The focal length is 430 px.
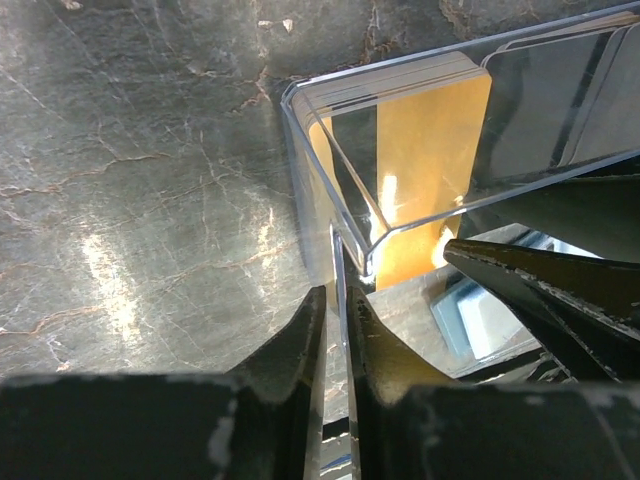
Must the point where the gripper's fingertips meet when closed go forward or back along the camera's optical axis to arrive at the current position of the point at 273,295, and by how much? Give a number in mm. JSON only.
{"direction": "forward", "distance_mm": 39}

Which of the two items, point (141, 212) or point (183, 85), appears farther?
point (141, 212)

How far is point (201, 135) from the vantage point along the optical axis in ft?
0.405

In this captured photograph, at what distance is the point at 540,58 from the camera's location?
0.475 ft

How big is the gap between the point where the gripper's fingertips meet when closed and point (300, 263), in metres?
0.034

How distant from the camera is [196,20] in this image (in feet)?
0.335

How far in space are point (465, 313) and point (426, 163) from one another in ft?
0.433

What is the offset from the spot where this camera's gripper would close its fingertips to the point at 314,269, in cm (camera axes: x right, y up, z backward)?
(-0.8, 0.6, -3.6)

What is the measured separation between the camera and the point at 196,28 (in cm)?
10.4

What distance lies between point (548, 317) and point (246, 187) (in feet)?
0.343

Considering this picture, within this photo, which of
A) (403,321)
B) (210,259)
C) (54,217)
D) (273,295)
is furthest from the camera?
(403,321)

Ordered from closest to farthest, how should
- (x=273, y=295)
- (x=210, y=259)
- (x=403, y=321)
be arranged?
(x=210, y=259)
(x=273, y=295)
(x=403, y=321)

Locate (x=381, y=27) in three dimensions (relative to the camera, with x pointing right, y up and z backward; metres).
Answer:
(0.017, 0.059, -0.119)

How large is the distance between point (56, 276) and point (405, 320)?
6.95 inches

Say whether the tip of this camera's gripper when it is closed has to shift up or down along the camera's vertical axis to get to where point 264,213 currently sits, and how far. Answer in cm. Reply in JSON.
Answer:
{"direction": "up", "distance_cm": 2.8}

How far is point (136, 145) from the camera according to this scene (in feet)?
0.391

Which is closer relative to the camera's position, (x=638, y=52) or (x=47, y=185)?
(x=47, y=185)

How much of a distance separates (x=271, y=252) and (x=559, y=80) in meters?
0.125

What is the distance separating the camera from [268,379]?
0.074 m

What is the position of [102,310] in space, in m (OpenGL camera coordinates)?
(-0.078, -0.025, -0.158)

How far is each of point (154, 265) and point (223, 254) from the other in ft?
0.077

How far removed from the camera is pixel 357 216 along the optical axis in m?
0.132

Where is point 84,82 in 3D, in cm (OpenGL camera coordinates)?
(-5.5, 3.7, -10.4)

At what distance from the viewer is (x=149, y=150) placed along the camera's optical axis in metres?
0.121

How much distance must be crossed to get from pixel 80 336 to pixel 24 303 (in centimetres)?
2.6

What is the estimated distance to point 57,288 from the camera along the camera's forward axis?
0.473ft

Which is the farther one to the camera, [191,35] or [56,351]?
[56,351]
